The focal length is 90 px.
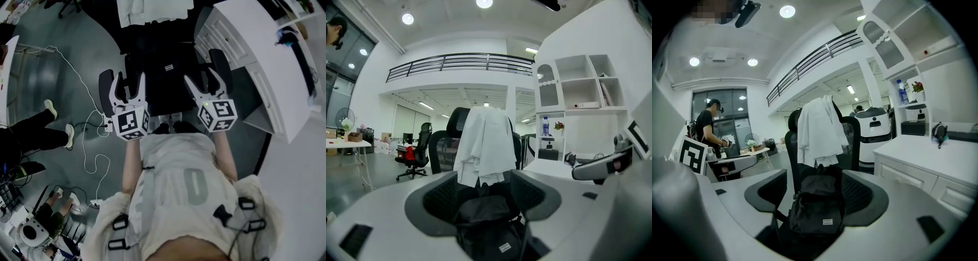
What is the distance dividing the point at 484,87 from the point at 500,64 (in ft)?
3.393

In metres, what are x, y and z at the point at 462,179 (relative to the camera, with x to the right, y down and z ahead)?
(-0.120, 0.223, 0.363)

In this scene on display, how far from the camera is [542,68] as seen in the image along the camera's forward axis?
0.845 m

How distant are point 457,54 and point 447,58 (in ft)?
1.213

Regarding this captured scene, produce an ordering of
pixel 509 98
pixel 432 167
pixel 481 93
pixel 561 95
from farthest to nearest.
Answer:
pixel 481 93, pixel 509 98, pixel 561 95, pixel 432 167

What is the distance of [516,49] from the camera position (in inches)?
116.92

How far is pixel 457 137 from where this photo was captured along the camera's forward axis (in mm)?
433

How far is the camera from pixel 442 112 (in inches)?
180.62

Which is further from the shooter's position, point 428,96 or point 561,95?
point 428,96

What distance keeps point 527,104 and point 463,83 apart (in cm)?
287.9

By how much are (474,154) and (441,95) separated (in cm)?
386.4

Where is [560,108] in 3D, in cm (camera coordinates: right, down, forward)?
(71.3, -21.5, 73.1)

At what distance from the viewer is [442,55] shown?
2.330 metres

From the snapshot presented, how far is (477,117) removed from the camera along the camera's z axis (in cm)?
41.9

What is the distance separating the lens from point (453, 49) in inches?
95.23

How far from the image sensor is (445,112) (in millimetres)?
4626

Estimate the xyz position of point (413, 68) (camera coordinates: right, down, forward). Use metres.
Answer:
(-2.778, -2.265, 2.222)

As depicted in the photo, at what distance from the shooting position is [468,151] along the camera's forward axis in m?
0.363

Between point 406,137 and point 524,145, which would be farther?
point 406,137

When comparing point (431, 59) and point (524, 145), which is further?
point (431, 59)

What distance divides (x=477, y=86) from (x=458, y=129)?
2.360m

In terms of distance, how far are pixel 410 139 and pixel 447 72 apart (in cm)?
407.3

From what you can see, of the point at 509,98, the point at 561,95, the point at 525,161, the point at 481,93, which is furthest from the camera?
the point at 481,93
